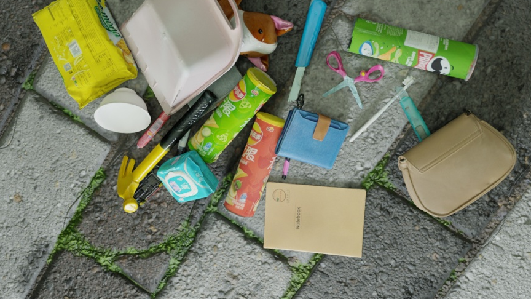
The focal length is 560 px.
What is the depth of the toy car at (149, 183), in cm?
124.0
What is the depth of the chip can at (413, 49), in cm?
108.8
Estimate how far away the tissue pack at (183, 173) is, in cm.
117.5
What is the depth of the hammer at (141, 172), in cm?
117.3
